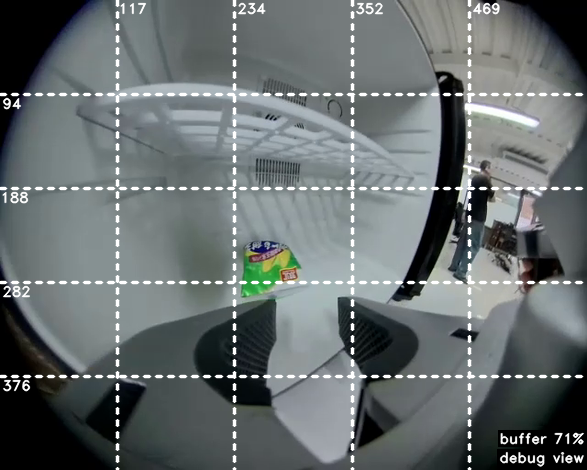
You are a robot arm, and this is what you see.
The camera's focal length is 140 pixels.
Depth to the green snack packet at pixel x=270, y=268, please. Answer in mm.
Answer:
189
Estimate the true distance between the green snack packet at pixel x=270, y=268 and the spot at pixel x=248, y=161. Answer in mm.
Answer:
159
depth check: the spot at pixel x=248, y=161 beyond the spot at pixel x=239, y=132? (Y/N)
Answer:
Y.
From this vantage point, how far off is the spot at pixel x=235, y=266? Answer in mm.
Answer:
210
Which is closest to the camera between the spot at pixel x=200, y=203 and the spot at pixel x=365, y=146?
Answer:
spot at pixel x=365, y=146
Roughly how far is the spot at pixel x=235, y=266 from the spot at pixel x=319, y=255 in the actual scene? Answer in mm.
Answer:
185
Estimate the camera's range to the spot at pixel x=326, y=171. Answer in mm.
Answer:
278
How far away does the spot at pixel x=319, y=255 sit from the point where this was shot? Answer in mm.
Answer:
317
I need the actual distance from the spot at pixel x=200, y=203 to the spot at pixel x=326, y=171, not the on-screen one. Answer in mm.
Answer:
240
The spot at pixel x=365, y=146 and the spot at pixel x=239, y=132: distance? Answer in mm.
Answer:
106
